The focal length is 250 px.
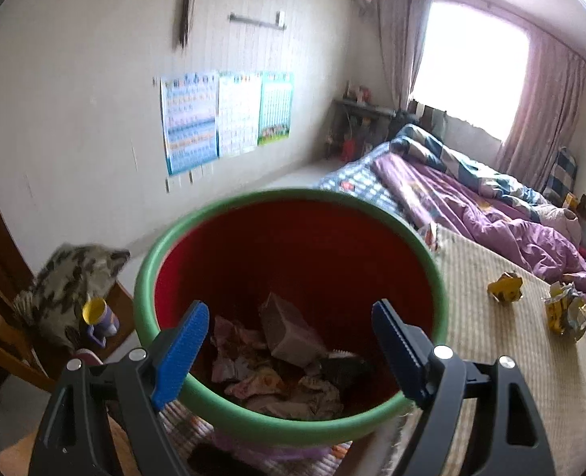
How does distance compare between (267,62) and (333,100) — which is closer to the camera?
(267,62)

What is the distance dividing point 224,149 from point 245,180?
37.1 centimetres

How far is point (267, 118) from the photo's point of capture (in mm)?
1761

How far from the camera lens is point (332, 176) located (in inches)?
48.69

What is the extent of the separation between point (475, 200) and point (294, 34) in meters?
1.79

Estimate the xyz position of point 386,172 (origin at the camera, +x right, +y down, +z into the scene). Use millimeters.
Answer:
(543, -384, 1339)

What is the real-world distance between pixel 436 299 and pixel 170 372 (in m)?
0.19

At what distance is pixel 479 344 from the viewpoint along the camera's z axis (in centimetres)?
19.1

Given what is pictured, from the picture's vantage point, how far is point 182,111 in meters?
1.16

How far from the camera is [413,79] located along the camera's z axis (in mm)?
2060

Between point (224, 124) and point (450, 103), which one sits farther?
point (450, 103)

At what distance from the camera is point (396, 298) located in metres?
0.23

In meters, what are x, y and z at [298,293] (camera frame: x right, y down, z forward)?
(0.008, 0.076, 0.339)

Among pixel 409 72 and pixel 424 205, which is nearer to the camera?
pixel 424 205

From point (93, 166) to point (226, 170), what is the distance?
95.9 centimetres

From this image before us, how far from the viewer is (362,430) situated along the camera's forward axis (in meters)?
0.10

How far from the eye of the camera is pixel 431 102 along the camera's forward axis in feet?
7.04
